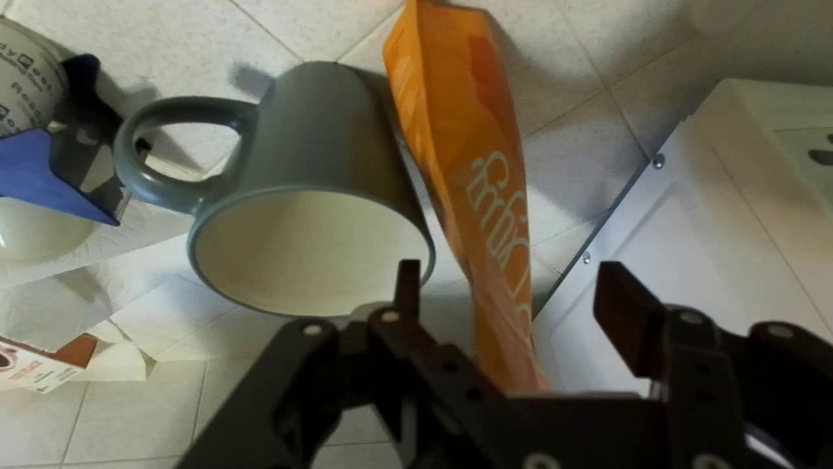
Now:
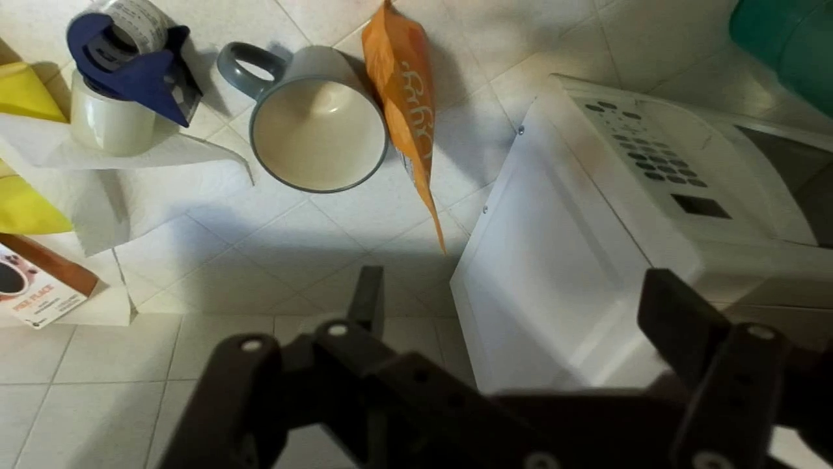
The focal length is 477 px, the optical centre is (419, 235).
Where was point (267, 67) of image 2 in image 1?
[225, 120]
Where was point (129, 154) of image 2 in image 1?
[53, 254]
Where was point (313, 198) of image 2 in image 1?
hidden
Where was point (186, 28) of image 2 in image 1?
[92, 59]
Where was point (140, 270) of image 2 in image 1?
[143, 328]
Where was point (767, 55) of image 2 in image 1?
out of view
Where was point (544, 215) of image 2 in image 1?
hidden
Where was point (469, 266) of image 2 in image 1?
[564, 321]
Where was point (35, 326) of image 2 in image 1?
[40, 391]
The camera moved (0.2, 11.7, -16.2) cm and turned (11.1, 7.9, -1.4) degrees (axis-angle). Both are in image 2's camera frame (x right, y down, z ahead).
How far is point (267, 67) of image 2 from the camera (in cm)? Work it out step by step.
In image 1: (225, 120)
Lens distortion: small
Without the rotation = (225, 120) rotated by (-11.1, -7.9, 1.4) degrees = (152, 205)
Shift in y = 205 − 67 = 138 px
Pixels from centre = 205 − 235 = -30 px
Depth = (focal length × move down − pixels from centre × move ahead) / shift = (477 × 11.7 − (-30) × (-16.2)) / 138 = (5580.9 − 486) / 138 = 5094.9 / 138 = 36.9 cm
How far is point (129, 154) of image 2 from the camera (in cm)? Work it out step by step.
In image 1: (53, 254)
Lens distortion: small
Without the rotation = (53, 254) rotated by (-11.1, -7.9, 1.4) degrees = (-79, 346)
Shift in x = -79 − 129 = -208 px
Pixels from centre = -79 − 419 = -498 px
Depth = (focal length × move right − pixels from centre × move ahead) / shift = (477 × 0.2 − (-498) × (-16.2)) / (-208) = (95.4 − 8067.6) / (-208) = -7972.2 / (-208) = 38.3 cm
